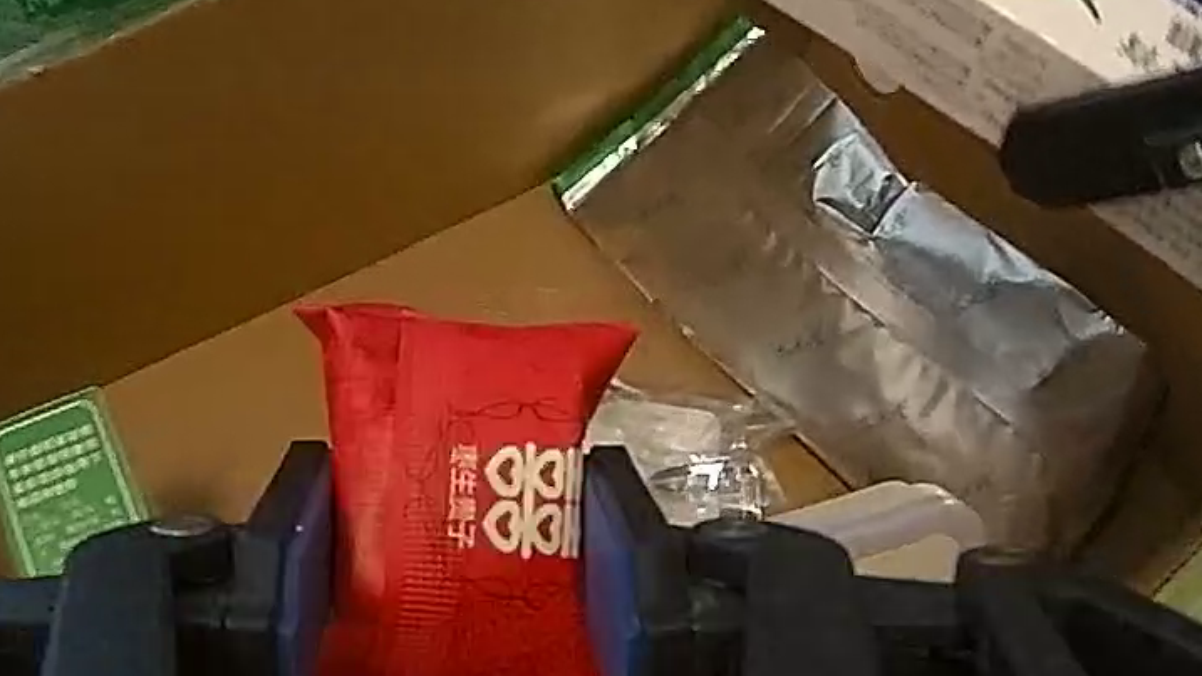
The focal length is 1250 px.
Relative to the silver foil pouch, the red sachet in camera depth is closer.
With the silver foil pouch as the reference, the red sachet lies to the left in the picture.
